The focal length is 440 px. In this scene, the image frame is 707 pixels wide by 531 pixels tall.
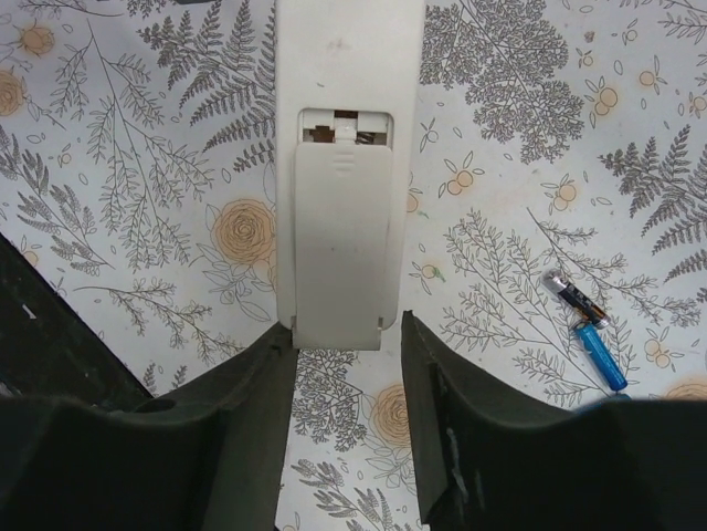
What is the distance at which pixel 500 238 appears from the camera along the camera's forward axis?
25.7 cm

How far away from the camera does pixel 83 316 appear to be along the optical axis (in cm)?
26.8

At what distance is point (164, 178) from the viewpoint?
0.263 metres

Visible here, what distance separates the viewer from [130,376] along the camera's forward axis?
27.1cm

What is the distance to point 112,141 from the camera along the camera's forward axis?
0.263 metres

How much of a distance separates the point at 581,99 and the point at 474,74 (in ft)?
0.210

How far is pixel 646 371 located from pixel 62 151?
0.379m

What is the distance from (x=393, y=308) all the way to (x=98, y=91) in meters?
0.247

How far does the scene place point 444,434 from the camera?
2.76 inches

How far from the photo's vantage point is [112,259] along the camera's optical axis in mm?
267

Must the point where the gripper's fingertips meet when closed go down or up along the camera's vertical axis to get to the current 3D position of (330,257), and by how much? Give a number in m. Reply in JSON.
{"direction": "up", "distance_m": 0.023}

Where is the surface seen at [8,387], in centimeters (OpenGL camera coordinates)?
(-22.0, -7.5, -27.4)

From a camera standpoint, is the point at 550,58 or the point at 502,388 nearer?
the point at 502,388

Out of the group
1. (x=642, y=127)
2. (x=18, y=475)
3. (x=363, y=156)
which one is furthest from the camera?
(x=642, y=127)

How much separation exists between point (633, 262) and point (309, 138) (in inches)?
9.05

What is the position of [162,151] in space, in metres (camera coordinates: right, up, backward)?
(-0.116, 0.073, -0.262)

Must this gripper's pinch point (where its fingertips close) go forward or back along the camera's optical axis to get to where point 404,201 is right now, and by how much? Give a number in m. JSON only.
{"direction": "back", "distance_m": 0.034}

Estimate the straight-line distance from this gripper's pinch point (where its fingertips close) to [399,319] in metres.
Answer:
0.116

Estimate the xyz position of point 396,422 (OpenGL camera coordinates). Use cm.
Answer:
(2.6, -9.2, -26.4)

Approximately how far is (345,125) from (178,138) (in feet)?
0.627

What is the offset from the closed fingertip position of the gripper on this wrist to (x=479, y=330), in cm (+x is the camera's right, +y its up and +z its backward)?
(7.7, -1.7, -11.0)

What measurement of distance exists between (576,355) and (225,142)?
0.807 ft

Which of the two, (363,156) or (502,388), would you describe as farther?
(363,156)

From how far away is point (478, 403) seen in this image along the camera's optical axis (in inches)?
3.01

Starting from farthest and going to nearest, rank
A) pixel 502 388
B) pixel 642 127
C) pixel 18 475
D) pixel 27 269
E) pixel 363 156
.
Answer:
pixel 27 269
pixel 642 127
pixel 363 156
pixel 502 388
pixel 18 475

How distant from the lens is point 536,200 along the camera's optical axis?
0.255 meters
